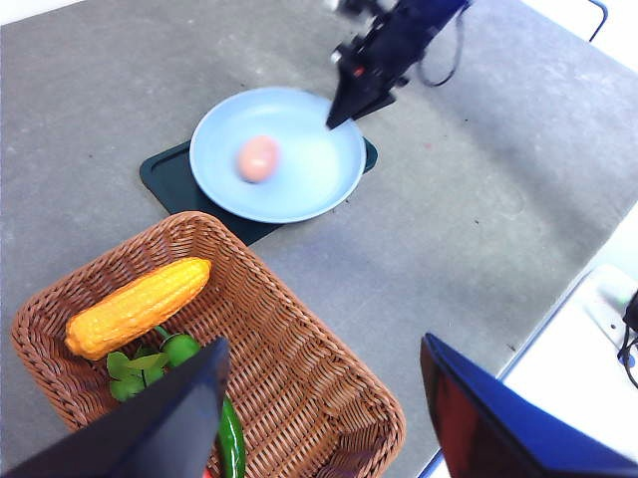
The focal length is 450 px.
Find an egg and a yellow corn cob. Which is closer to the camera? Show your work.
Egg: at (257, 158), depth ~ 55.3 cm
Yellow corn cob: at (147, 301), depth ~ 40.1 cm
Depths: 40.1 < 55.3
Closer: yellow corn cob
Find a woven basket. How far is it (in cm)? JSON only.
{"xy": [317, 415], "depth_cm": 41.6}
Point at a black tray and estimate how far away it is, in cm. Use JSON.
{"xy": [164, 173], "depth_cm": 55.0}
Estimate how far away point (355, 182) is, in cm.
55.7
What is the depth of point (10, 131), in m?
0.554
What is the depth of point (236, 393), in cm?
41.3
